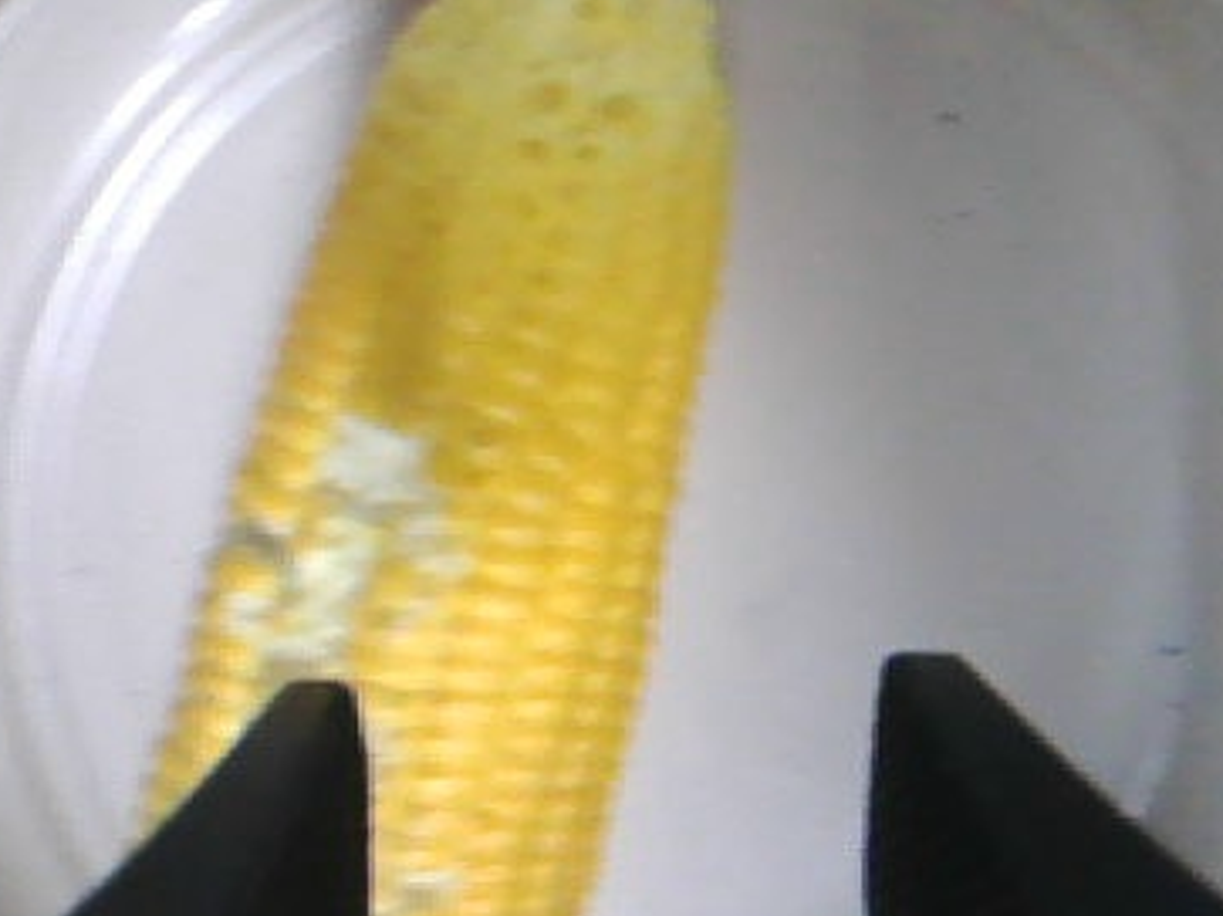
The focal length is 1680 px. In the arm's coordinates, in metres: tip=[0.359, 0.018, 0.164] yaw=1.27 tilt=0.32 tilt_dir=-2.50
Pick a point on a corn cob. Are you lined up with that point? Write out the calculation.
Corn cob: at (498, 461)
Going straight down, the gripper lands at: (772, 484)
Gap right in the picture: about -0.023 m
Gap up in the picture: about 0.010 m
Picture right, in the arm's axes = (cos(yaw), sin(yaw)) = (cos(1.27), sin(1.27)) = (0.296, 0.955)
Picture up, in the arm's axes = (-sin(yaw), cos(yaw)) = (-0.955, 0.296)
Move = gap right * picture right + gap up * picture up = -0.023 * (0.296, 0.955) + 0.010 * (-0.955, 0.296) = (-0.016, -0.019) m
New position = tip + move = (0.359, 0.018) + (-0.016, -0.019) = (0.343, -0.001) m
Distance to move = sqrt((-0.016)^2 + (-0.019)^2) = 0.025 m
Lined up (within 0.02 m)? 0.025 >= 0.02, so no
